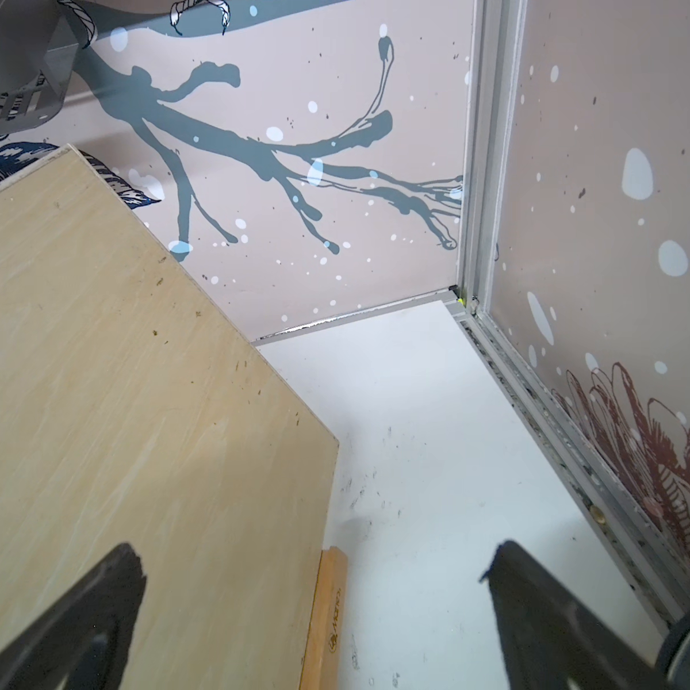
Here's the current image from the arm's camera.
- Is the plywood sheet at (x=22, y=403) still farther away than 10 centimeters along the line the tool tip is pointing? Write 1 for yes and 0 for no.
= 0
- In the left-right direction, how far is the plywood sheet at (x=22, y=403) from the fingers? (in cm)
= left by 12.9
